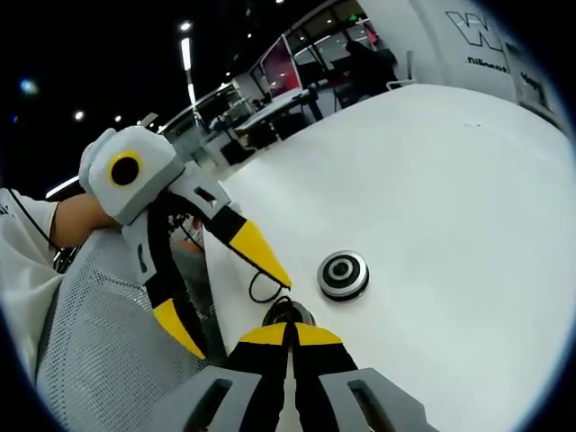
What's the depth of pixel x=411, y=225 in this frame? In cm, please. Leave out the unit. 16.1
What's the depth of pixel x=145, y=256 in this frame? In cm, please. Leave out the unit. 11.0
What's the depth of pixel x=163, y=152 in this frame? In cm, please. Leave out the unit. 10.4
